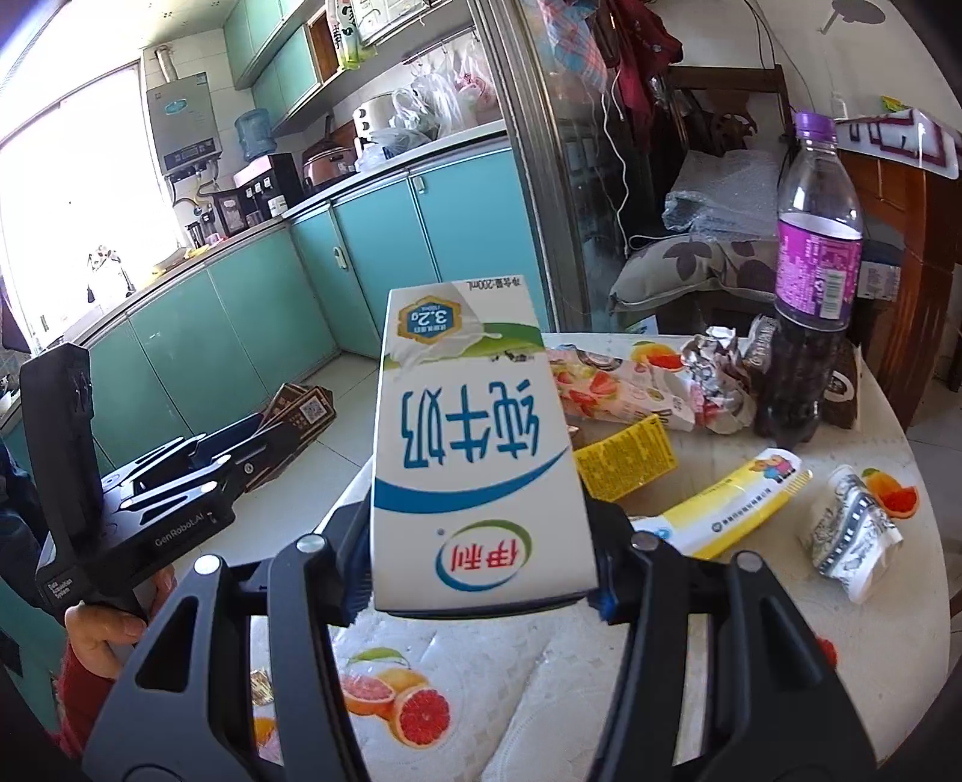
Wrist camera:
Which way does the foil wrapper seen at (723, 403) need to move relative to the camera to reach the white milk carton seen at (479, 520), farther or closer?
closer

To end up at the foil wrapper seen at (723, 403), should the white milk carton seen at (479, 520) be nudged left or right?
right

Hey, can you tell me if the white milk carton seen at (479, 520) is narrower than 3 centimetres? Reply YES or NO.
NO

